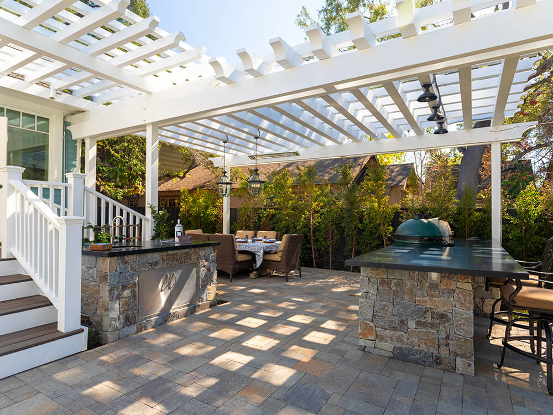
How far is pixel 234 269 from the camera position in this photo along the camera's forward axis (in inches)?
261

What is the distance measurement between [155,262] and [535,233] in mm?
6590

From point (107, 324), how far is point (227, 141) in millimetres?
4710

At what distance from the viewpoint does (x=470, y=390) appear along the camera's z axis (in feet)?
8.31

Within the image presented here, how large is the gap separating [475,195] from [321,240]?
11.8 feet

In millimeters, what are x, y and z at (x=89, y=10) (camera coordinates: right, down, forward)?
(-2064, -2174, 3721)

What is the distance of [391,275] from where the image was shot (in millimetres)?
3119

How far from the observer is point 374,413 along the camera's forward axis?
2.22 m

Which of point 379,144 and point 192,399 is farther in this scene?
point 379,144

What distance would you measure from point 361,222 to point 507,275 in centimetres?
573

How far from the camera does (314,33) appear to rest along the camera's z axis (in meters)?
3.39

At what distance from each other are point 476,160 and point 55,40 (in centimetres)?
1082

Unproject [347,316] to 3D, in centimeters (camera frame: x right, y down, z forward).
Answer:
(94, 144, 445)

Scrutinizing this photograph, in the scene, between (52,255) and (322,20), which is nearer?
(52,255)

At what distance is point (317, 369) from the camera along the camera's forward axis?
2.88 m

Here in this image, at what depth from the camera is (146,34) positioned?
3.75 m

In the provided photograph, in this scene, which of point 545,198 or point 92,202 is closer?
point 92,202

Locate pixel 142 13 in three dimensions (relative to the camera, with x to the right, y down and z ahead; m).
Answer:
(-4.41, -6.39, 11.07)

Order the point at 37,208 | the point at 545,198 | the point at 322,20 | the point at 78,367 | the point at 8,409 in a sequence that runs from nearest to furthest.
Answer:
the point at 8,409, the point at 78,367, the point at 37,208, the point at 545,198, the point at 322,20

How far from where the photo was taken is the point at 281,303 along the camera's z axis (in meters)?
5.02

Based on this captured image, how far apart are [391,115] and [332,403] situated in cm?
514

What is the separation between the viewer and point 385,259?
9.92 feet

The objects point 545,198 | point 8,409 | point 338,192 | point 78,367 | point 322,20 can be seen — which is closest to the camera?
point 8,409
